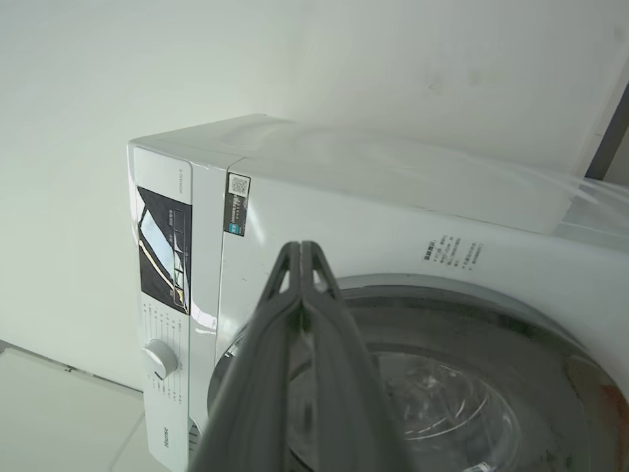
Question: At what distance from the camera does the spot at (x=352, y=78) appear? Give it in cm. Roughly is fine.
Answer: 81 cm

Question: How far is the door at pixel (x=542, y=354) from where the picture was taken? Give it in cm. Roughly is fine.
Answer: 30 cm

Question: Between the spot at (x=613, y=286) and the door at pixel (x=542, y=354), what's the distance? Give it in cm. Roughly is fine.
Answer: 9 cm

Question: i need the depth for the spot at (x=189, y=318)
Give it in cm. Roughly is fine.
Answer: 42 cm

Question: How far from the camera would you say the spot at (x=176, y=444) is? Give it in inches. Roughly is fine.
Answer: 21 in

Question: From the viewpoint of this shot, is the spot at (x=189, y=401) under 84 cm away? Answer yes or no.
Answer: yes

